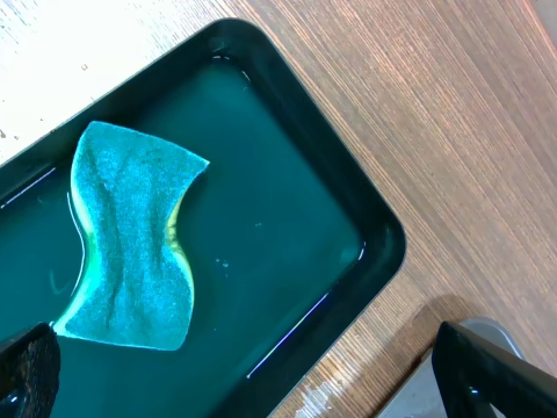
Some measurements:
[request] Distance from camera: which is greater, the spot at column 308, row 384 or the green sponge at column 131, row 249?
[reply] Probably the spot at column 308, row 384.
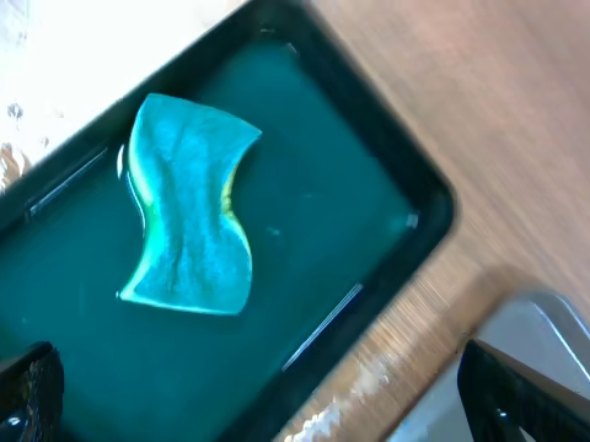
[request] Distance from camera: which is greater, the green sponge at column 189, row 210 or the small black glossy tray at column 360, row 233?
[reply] Probably the small black glossy tray.
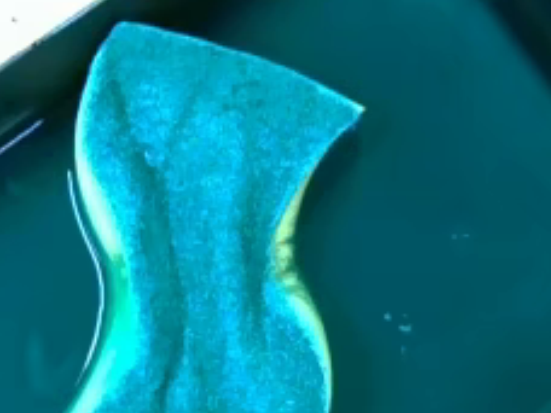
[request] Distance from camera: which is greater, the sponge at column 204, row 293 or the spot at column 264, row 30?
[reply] Probably the spot at column 264, row 30.
